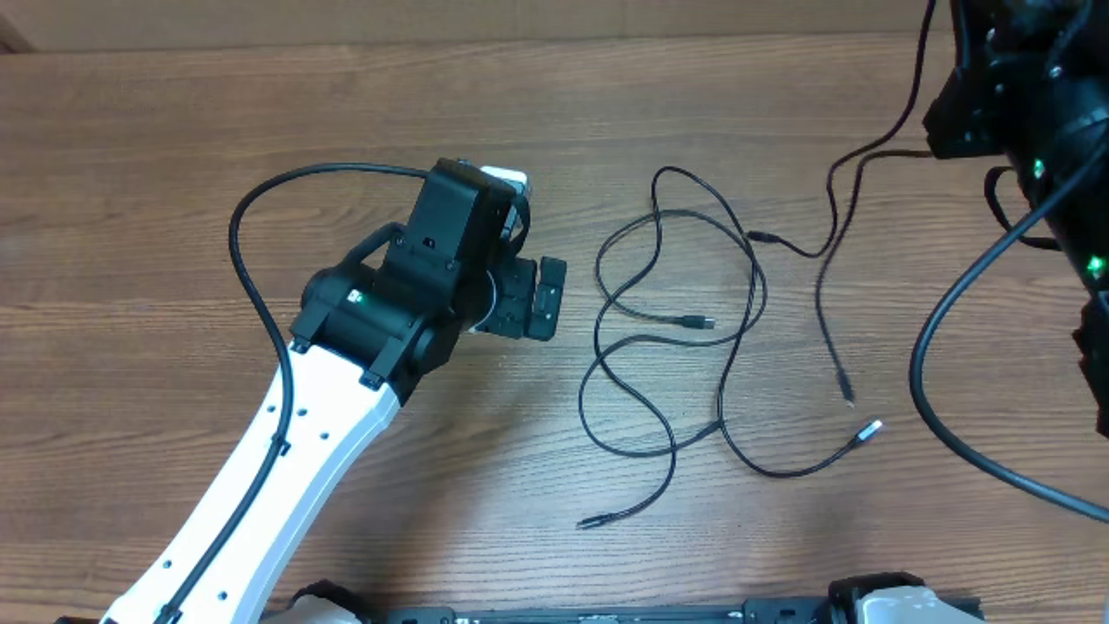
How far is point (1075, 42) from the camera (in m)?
0.38
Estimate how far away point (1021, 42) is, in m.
0.39
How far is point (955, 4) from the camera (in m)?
0.46
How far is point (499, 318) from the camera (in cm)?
63.1
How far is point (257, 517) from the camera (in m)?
0.41
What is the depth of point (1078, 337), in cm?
34.4
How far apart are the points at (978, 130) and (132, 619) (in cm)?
49.1
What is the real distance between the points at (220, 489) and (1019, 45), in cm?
46.4
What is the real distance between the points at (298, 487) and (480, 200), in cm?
20.5
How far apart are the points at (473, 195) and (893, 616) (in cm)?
46.4
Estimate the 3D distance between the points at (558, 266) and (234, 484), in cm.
31.0
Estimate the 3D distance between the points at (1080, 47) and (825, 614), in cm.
52.3
